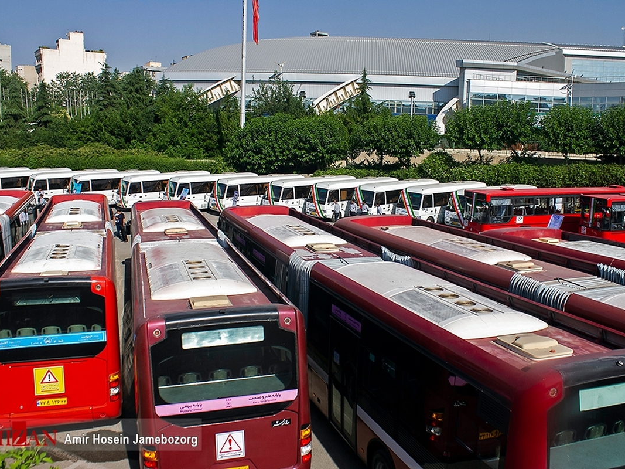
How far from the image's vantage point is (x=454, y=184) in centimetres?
2701

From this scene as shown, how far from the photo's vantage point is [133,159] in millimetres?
43957

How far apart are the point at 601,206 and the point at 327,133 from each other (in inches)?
905

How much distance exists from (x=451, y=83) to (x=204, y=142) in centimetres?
2764

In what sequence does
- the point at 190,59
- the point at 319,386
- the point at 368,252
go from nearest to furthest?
the point at 319,386 < the point at 368,252 < the point at 190,59

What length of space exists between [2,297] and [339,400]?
415 centimetres

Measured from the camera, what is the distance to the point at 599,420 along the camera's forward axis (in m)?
4.25

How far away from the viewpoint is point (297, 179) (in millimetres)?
29776

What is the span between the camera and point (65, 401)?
7.27 meters

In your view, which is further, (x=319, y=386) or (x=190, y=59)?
(x=190, y=59)

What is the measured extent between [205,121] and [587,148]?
3055cm

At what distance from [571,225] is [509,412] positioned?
66.7 feet

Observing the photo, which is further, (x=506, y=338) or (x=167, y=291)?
(x=167, y=291)

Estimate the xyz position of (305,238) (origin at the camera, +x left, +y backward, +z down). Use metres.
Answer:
(0.12, -10.08, 0.07)

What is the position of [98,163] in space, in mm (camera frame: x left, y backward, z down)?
(15835, -43389, -5274)

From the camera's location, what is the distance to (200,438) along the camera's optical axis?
17.7ft

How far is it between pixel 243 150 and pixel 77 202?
2593cm

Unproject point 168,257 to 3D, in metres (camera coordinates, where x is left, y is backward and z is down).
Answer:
(1.94, -7.91, 0.31)

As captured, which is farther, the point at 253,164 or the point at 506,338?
the point at 253,164

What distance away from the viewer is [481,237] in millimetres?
10547

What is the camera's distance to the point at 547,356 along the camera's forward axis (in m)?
4.55

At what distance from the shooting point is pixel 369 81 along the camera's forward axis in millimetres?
60688

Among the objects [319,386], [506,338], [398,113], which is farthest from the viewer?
[398,113]
